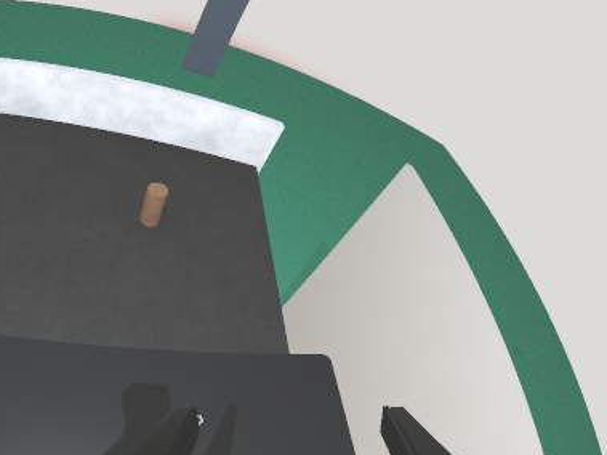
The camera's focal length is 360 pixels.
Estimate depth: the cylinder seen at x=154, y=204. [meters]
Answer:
The cylinder seen at x=154, y=204 sits about 0.450 m away.
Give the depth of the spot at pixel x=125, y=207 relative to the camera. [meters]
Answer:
Around 0.477 m.
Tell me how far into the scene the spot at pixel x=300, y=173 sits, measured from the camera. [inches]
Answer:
102.8 in or so.
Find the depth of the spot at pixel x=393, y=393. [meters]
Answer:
Maybe 0.671 m.
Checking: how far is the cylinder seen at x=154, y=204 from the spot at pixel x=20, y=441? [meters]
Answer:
My estimate is 0.329 m.
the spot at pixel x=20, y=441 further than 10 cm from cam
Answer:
Yes.
